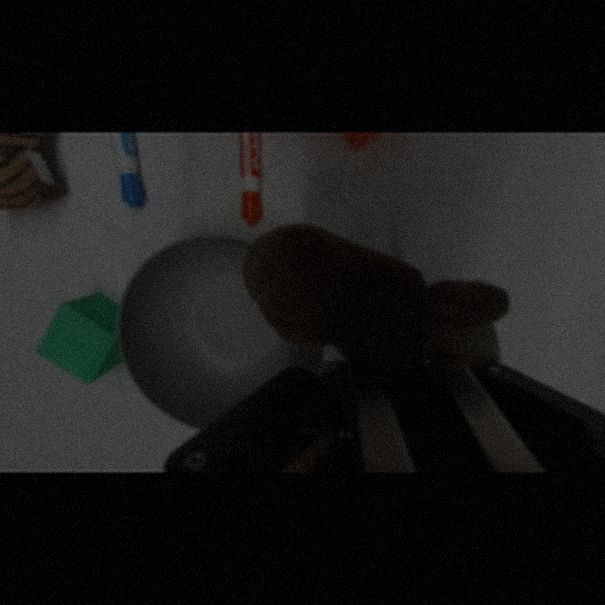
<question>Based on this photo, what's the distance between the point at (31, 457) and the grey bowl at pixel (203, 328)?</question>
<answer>Roughly 26.6 cm.</answer>
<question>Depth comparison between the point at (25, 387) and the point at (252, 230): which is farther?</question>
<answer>The point at (25, 387).</answer>
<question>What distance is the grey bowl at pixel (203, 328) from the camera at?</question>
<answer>Roughly 32.8 cm.</answer>
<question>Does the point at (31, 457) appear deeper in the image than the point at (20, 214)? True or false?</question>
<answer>True.</answer>
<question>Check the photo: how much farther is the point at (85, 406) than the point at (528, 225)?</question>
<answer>Roughly 6.2 cm.</answer>
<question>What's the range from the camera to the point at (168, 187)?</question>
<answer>Roughly 30.4 cm.</answer>
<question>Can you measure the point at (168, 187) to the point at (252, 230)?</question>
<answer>Roughly 8.7 cm.</answer>
